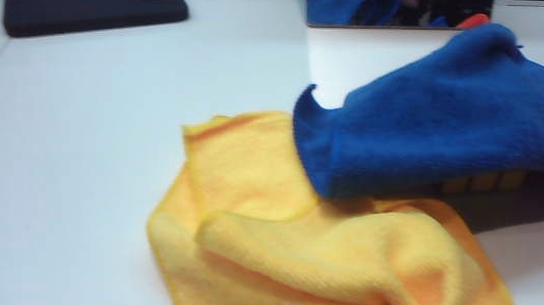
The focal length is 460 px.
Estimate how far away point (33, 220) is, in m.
0.259
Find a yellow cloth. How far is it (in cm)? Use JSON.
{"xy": [412, 301], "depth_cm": 18.3}
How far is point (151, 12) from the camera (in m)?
0.448
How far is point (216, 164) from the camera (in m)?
0.266
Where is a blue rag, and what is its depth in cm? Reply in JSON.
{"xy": [470, 110], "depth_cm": 25.2}
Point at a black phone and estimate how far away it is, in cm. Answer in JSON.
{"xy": [152, 2], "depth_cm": 46.4}
